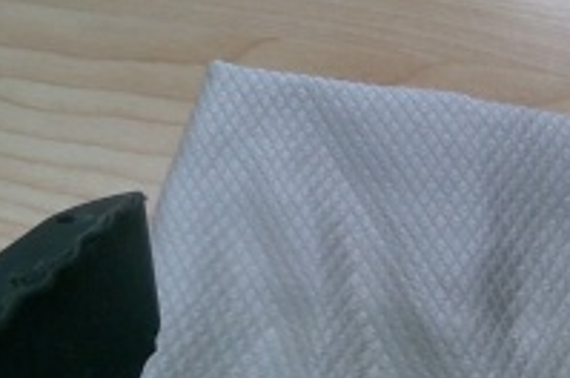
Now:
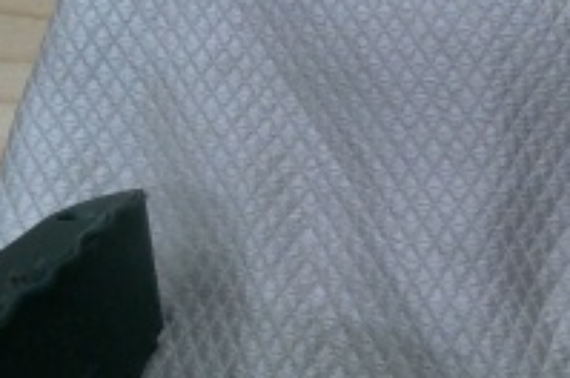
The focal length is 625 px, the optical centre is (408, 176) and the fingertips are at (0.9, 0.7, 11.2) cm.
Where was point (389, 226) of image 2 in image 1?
[410, 271]
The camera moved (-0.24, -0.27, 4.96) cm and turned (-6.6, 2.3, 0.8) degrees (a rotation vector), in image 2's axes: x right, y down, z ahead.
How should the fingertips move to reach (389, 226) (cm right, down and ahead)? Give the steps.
Same point in image 1: (410, 271)
Lens distortion: small
With the camera's turn undone = (410, 271) rotated by (6.6, -2.3, -0.8) degrees = (386, 198)
Disparity in y = 198 - 226 = -28 px
Pixels from centre = 198 - 176 = 22 px
Depth = (focal length * move down - pixels from centre * move ahead) / disparity = (625 * (-0.27) - 22 * 4.96) / (-28) = (-168.75 - 109.12) / (-28) = -277.87 / (-28) = 9.9 cm
Right of the camera = (x - centre x) * depth / focal length = (389 - 408) * 9.9 / 625 = -0.3 cm
Down from the camera = (y - centre y) * depth / focal length = (226 - 176) * 9.9 / 625 = 0.8 cm
From the fingertips = (right, down, depth) - fingertips = (-0.3, 0.8, 9.9) - (0.9, 0.7, 11.2) = (-1.2, 0.1, -1.3) cm
Between the fingers? yes
